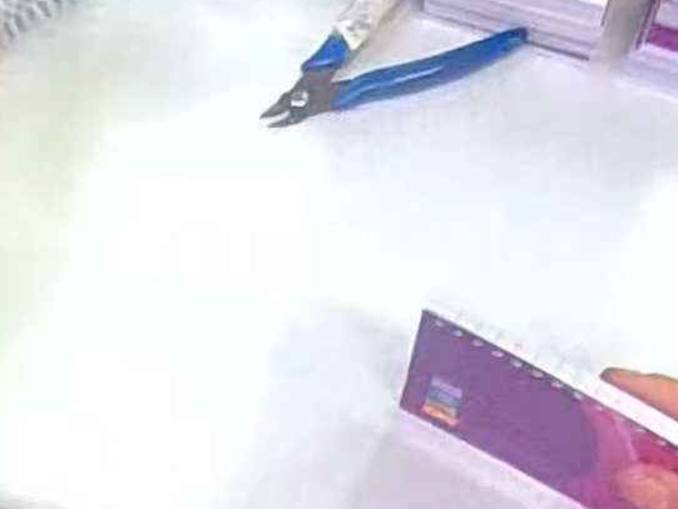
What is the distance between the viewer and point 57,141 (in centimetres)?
38.6

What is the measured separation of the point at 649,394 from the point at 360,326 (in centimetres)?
12.6

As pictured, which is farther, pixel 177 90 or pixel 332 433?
pixel 177 90

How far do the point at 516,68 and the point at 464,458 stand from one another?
174 millimetres

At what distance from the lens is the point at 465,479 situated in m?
0.328

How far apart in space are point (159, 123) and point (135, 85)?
23 mm

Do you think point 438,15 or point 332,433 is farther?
point 438,15

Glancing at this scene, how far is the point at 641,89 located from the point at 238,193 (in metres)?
0.178

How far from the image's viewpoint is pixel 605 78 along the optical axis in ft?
1.323

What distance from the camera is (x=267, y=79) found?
0.405 meters

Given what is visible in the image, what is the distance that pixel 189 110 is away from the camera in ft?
1.305

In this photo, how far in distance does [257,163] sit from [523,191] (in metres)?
0.114

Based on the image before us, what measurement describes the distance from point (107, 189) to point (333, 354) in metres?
0.118

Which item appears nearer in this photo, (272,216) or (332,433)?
(332,433)

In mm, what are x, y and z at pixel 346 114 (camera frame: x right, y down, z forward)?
(3, -60, 396)

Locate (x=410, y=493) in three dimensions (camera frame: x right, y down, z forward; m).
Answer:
(0.025, 0.086, 0.328)

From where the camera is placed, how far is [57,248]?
36.6 cm

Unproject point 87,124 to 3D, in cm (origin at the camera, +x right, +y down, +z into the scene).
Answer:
(-10.9, -5.6, 39.1)

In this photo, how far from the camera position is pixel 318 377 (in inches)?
13.79

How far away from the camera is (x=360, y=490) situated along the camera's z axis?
32.9 cm

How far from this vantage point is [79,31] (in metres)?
0.416
